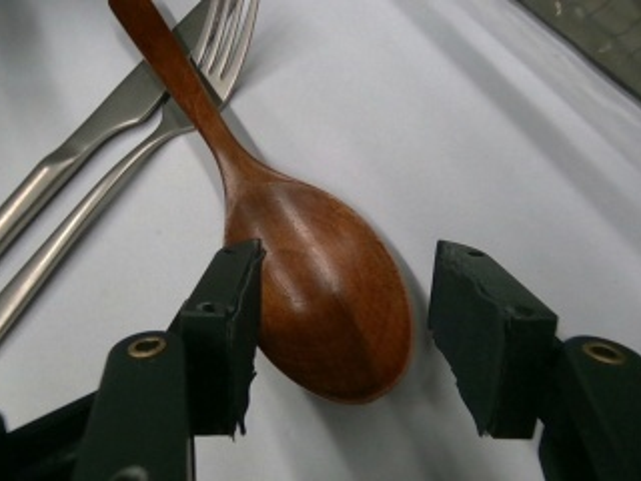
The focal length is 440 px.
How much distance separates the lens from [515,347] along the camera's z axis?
6.7cm

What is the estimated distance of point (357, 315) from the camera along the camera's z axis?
8.9cm

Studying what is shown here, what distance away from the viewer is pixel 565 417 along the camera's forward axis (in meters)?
0.063

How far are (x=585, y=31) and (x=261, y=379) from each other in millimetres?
138

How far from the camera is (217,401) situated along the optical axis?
0.066m

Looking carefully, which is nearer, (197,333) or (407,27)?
(197,333)

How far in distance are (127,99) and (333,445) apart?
13.9 centimetres

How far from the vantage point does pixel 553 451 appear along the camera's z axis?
0.065 metres

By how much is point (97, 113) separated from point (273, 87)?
6.7 cm

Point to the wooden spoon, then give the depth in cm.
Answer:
[301, 249], 9.5 cm

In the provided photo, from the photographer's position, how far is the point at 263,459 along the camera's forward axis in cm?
10.7

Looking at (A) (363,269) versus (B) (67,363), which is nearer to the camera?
(A) (363,269)

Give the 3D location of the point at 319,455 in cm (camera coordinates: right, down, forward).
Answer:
(0.0, 5.2, 10.6)

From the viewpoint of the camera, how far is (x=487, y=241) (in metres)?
0.120

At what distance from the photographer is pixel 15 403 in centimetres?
12.3

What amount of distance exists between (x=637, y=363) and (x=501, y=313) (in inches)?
0.73

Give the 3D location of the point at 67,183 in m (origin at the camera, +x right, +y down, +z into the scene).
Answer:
(-0.090, -0.020, 0.152)

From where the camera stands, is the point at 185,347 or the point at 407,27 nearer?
the point at 185,347
